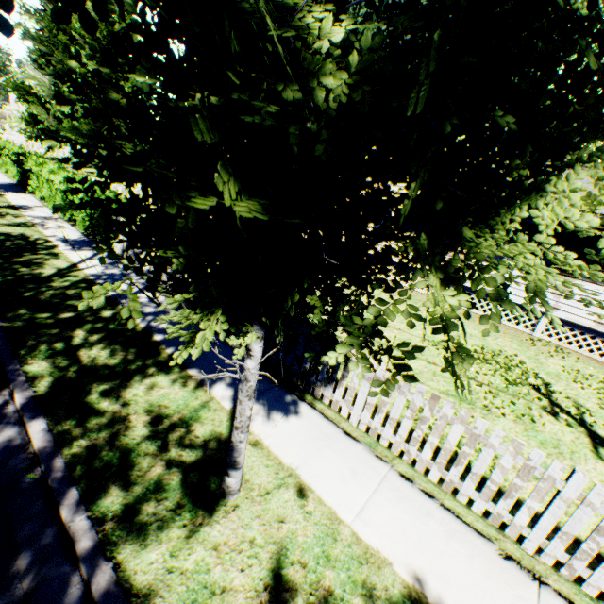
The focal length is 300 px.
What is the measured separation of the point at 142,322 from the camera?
253 inches

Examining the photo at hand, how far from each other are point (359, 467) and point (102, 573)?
9.64 ft

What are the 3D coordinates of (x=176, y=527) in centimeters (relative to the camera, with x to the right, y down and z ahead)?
(-125, 224, 301)

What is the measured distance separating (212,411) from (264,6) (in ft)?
15.0

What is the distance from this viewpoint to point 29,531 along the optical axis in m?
2.83

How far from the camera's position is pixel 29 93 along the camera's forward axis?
3077 cm

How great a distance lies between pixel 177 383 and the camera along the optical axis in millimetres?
4914

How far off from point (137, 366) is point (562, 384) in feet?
33.9

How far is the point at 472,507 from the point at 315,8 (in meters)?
5.20

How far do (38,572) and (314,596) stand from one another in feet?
7.88

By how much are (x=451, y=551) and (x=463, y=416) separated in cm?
146

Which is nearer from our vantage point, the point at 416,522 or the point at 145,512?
the point at 145,512

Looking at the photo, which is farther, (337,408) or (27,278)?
(27,278)

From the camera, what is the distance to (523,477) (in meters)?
3.51

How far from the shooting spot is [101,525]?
289 cm

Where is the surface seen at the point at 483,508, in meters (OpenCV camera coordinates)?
(2.32, 2.63, 3.85)

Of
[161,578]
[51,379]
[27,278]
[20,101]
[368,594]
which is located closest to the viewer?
[161,578]

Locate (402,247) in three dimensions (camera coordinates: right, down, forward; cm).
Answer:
(57, -31, 171)

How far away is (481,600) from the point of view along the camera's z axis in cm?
298

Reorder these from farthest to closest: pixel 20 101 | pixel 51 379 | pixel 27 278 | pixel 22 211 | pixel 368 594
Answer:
pixel 20 101
pixel 22 211
pixel 27 278
pixel 51 379
pixel 368 594

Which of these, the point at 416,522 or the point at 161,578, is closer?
the point at 161,578

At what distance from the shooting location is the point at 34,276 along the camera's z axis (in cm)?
734

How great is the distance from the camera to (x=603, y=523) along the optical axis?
311 centimetres
